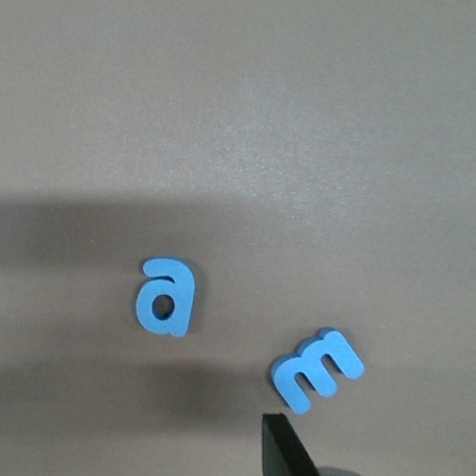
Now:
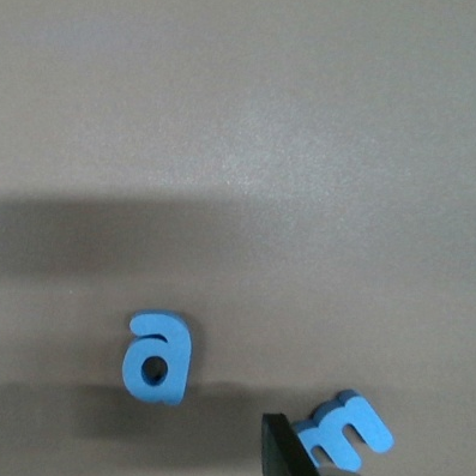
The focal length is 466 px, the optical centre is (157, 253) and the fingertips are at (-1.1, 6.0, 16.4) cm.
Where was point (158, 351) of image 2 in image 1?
[166, 290]
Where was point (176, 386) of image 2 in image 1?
[181, 321]
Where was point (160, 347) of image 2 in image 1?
[168, 286]
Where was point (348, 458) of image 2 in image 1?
[325, 383]
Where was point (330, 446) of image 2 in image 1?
[310, 372]
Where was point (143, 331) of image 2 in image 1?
[154, 273]
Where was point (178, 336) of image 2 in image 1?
[183, 278]
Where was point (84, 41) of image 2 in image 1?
[96, 36]
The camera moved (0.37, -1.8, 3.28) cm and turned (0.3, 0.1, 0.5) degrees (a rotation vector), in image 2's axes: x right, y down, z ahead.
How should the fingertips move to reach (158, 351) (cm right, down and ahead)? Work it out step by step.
In image 1: (166, 290)
Lens distortion: small
Without the rotation = (166, 290) rotated by (-0.3, -0.1, -0.5) degrees = (166, 292)
Parallax in y = 292 - 351 = -59 px
Pixels from centre = 292 - 253 = 39 px
Depth = (focal length * move down - pixels from centre * move ahead) / parallax = (466 * (-1.8) - 39 * 3.28) / (-59) = (-838.8 - 127.92) / (-59) = -966.72 / (-59) = 16.4 cm
Right of the camera = (x - centre x) * depth / focal length = (158 - 157) * 16.4 / 466 = 0.0 cm
Down from the camera = (y - centre y) * depth / focal length = (351 - 253) * 16.4 / 466 = 3.4 cm
From the fingertips = (right, down, depth) - fingertips = (0.0, 3.4, 16.4) - (-1.1, 6.0, 16.4) = (1.1, -2.6, 0.0) cm
Would closing now pinch that exact spot? no
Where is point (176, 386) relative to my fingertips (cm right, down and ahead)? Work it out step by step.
In image 1: (181, 321)
Lens distortion: small
Without the rotation = (181, 321) rotated by (-0.3, -0.1, -0.5) degrees = (181, 323)
Parallax in y = 323 - 386 = -63 px
Pixels from centre = 323 - 253 = 70 px
Depth = (focal length * move down - pixels from centre * move ahead) / parallax = (466 * (-1.8) - 70 * 3.28) / (-63) = (-838.8 - 229.6) / (-63) = -1068.4 / (-63) = 17.0 cm
Right of the camera = (x - centre x) * depth / focal length = (176 - 157) * 17.0 / 466 = 0.7 cm
Down from the camera = (y - centre y) * depth / focal length = (386 - 253) * 17.0 / 466 = 4.9 cm
From the fingertips = (right, down, depth) - fingertips = (0.7, 4.9, 17.0) - (-1.1, 6.0, 16.4) = (1.8, -1.1, 0.6) cm
Would closing now pinch that exact spot? maybe
